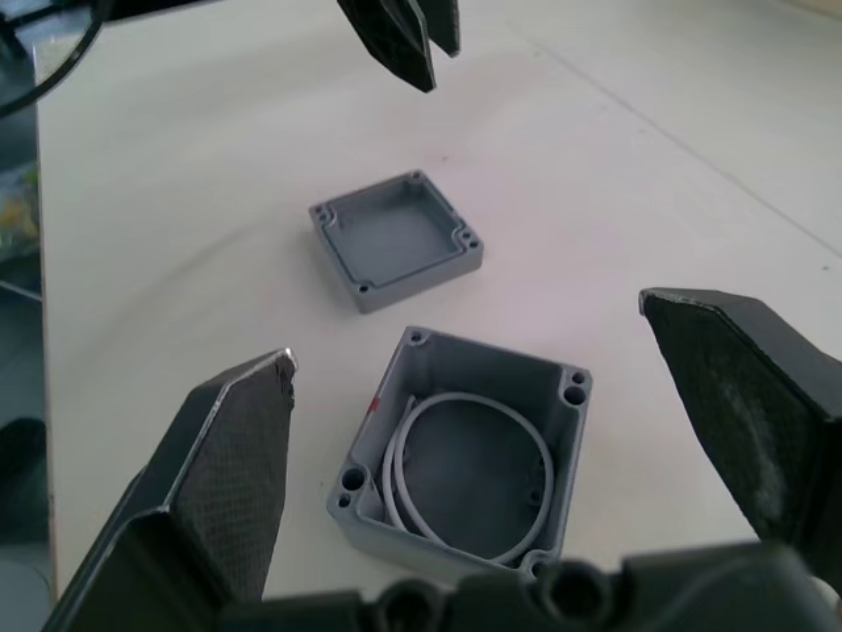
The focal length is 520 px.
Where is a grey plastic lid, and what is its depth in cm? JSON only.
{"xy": [396, 240], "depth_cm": 27.8}
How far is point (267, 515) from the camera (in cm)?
8.0
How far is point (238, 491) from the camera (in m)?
0.072
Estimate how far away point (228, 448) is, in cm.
7.3
